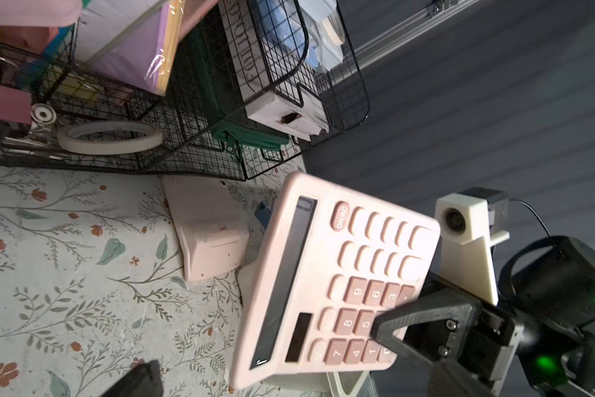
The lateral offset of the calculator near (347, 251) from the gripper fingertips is 3.4 cm to the right.
